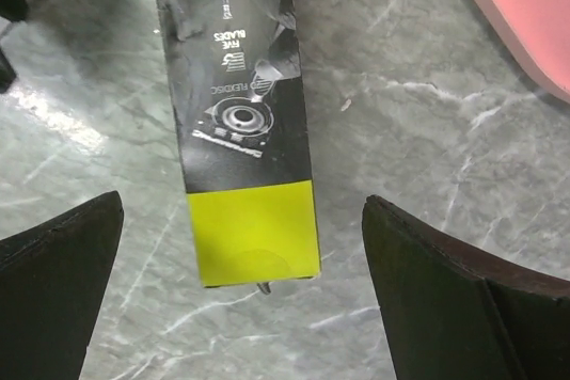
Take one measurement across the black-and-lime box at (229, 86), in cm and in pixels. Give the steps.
Actual size ≈ 5.3 cm
Edge pixels: (171, 93), (301, 79)
Size in the image = √((301 - 171)² + (93 - 79)²) = 131 px
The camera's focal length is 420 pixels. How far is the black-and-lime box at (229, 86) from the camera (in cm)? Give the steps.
Distance = focal length · actual size / size in the image = 420 · 5.3 / 131 = 17.0 cm
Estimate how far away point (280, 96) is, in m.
0.168
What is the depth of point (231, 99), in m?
0.169
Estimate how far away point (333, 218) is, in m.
0.283
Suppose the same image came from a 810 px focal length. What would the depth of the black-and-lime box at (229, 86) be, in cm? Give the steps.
Distance = focal length · actual size / size in the image = 810 · 5.3 / 131 = 32.8 cm
